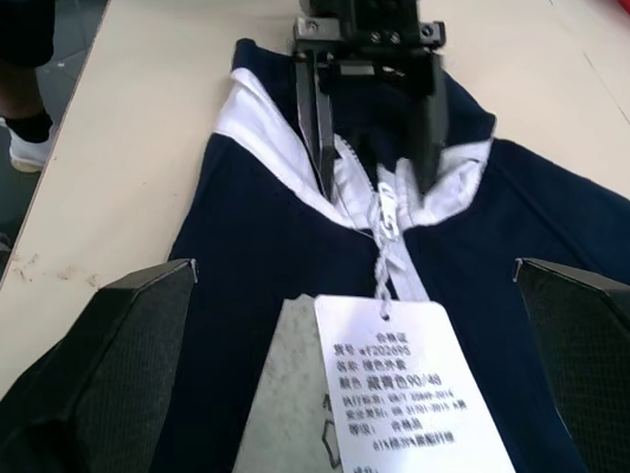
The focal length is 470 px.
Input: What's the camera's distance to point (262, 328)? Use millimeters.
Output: I'd estimate 170mm.
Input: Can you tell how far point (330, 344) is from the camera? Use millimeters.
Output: About 168mm.
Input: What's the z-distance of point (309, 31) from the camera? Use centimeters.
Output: Roughly 22.8cm from the viewpoint.
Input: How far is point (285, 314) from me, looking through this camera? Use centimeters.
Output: Estimated at 17.4cm.
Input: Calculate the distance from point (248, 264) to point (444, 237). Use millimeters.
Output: Around 97mm.
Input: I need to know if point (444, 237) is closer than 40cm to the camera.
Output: yep
